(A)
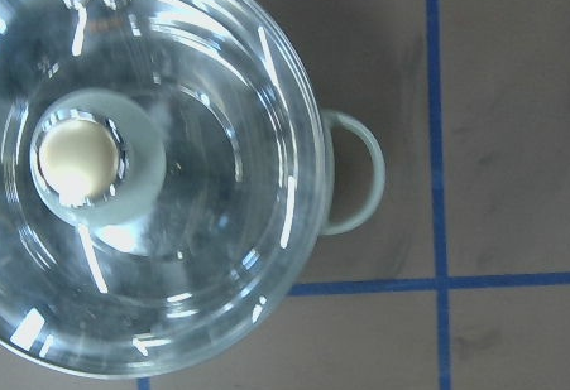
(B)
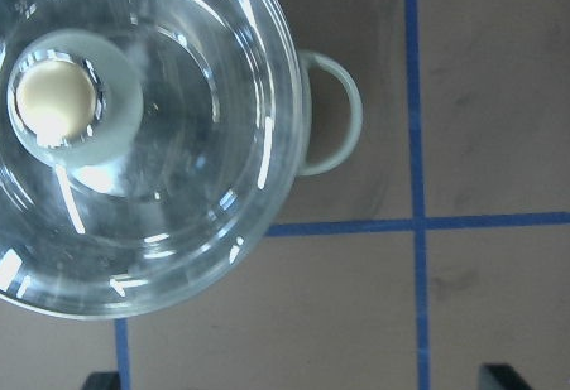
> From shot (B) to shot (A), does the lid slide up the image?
no
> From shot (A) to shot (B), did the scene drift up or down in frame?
up
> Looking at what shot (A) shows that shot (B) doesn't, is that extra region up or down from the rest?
up
